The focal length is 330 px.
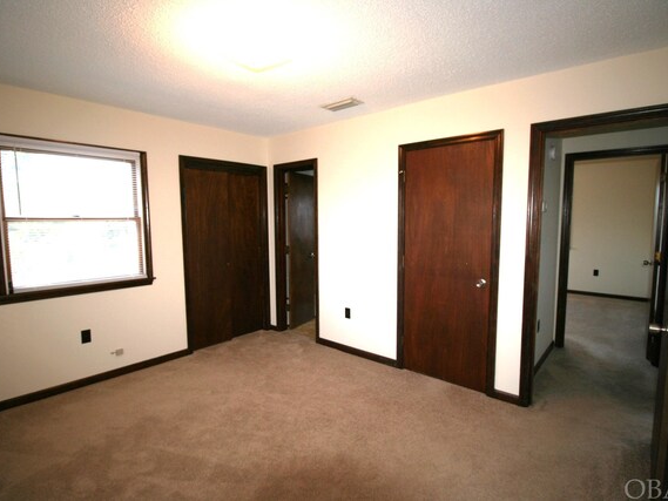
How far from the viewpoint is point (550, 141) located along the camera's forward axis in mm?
2966

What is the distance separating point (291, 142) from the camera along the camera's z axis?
401 centimetres

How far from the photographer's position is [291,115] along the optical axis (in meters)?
3.28

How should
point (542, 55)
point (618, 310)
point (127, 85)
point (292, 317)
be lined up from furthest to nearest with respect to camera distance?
point (618, 310) > point (292, 317) > point (127, 85) > point (542, 55)

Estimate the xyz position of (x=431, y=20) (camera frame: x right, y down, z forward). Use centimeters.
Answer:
(51, -120, 171)

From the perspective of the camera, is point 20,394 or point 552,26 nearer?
point 552,26

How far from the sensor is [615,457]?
6.63 ft

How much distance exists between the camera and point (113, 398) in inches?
106

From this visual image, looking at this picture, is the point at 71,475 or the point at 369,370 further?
the point at 369,370

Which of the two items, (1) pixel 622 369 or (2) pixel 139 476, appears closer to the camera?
(2) pixel 139 476

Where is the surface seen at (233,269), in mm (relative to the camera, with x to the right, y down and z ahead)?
(-1255, 236, 4031)

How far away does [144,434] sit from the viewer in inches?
87.7

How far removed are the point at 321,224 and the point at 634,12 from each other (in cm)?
287

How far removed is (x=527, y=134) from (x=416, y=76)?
94cm

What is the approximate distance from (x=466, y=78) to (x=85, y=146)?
3.20 metres

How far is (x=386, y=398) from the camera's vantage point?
8.88 feet

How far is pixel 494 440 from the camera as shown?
7.15 feet

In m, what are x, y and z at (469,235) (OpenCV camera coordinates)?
(1.13, -0.13, 2.75)

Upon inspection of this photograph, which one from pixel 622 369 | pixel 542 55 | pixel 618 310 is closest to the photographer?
pixel 542 55

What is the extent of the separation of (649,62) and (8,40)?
3813 millimetres

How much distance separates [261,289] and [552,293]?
136 inches

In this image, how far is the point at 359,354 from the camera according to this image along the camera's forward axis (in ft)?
11.6

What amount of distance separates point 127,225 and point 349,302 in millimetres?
2376
